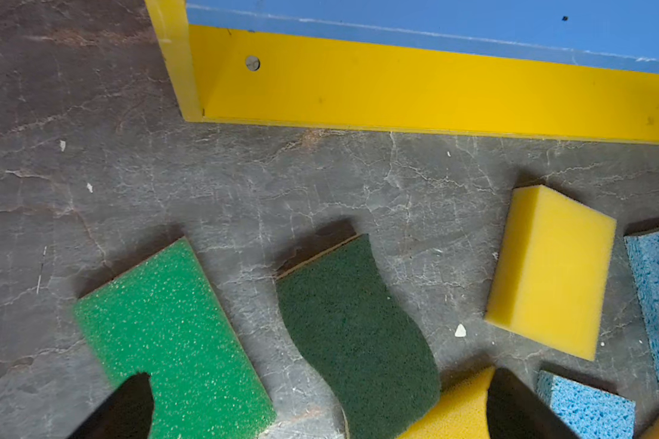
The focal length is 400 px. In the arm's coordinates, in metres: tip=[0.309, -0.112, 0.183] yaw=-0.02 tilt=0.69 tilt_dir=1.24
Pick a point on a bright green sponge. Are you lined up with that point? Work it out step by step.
Bright green sponge: at (179, 360)
Spot straight below the gripper: (254, 297)
Gap right in the picture ~ -0.043 m
Gap up in the picture ~ -0.029 m
Picture right, in the arm's axes = (cos(yaw), sin(yaw)) = (cos(-0.02), sin(-0.02)) = (1.000, -0.020)
Picture up, in the arm's axes = (-sin(yaw), cos(yaw)) = (0.020, 1.000)
Move = gap right * picture right + gap up * picture up = -0.043 * (1.000, -0.020) + (-0.029) * (0.020, 1.000) = (-0.044, -0.028) m
Target = tip + move = (0.309, -0.112) + (-0.044, -0.028) = (0.265, -0.140) m
Distance to move = sqrt((-0.044)**2 + (-0.028)**2) = 0.052 m
Lined up (within 0.02 m)? 0.052 >= 0.02, so no
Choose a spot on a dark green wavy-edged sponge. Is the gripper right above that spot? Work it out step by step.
Dark green wavy-edged sponge: at (354, 341)
Spot straight below the gripper: (254, 297)
Gap right in the picture ~ 0.058 m
Gap up in the picture ~ -0.024 m
Picture right, in the arm's axes = (cos(yaw), sin(yaw)) = (cos(-0.02), sin(-0.02)) = (1.000, -0.020)
Picture up, in the arm's axes = (-sin(yaw), cos(yaw)) = (0.020, 1.000)
Move = gap right * picture right + gap up * picture up = 0.058 * (1.000, -0.020) + (-0.024) * (0.020, 1.000) = (0.058, -0.025) m
Target = tip + move = (0.309, -0.112) + (0.058, -0.025) = (0.367, -0.137) m
Distance to move = sqrt(0.058**2 + (-0.025)**2) = 0.063 m
Lined up (within 0.02 m)? 0.063 >= 0.02, so no
